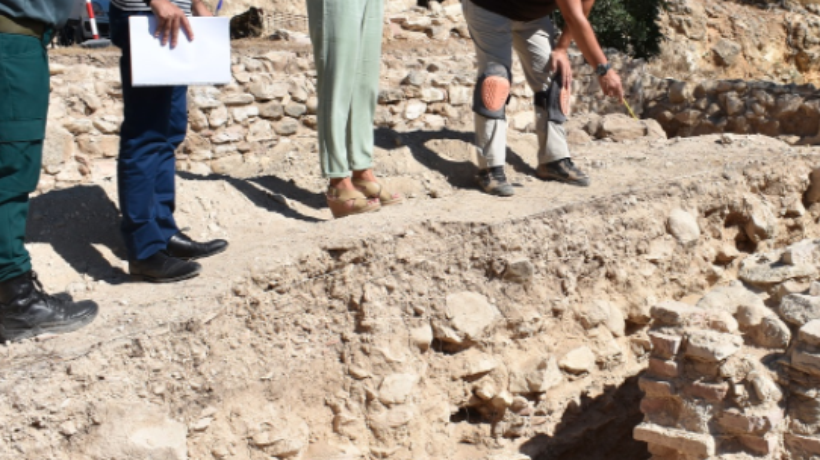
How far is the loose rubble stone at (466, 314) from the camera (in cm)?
448.8
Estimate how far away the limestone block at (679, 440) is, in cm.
346.7
